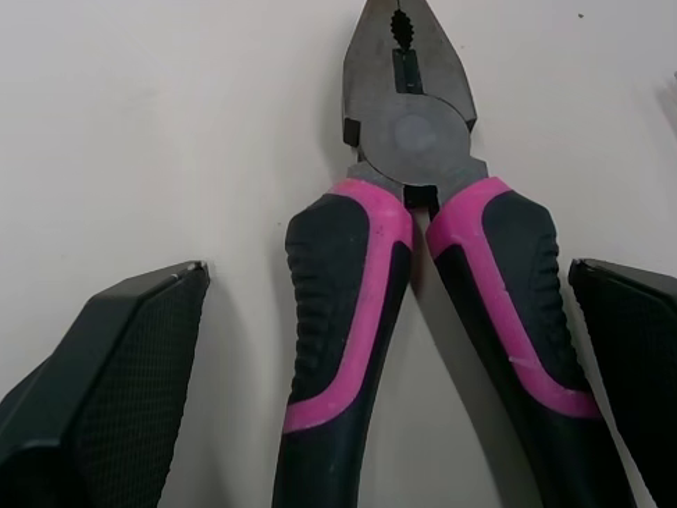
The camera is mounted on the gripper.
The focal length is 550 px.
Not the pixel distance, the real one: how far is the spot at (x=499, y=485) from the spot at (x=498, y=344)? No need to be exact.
3 cm
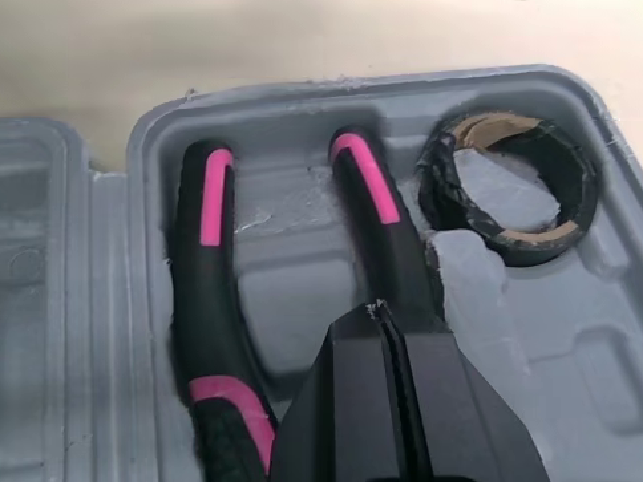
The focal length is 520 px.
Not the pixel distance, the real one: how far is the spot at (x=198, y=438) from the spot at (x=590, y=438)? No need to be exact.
8 cm
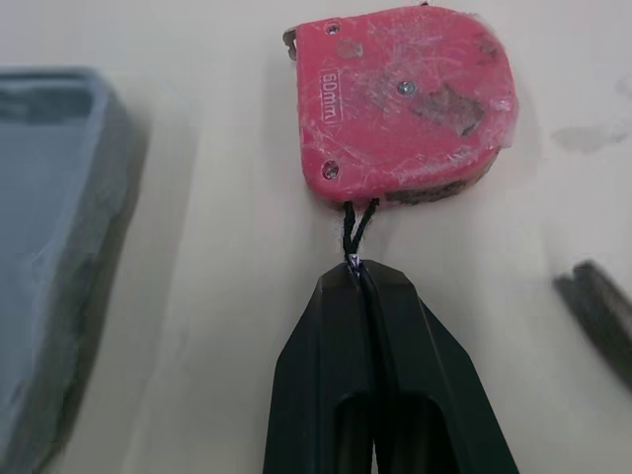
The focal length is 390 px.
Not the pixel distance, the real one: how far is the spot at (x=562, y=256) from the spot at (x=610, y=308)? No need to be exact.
2 cm
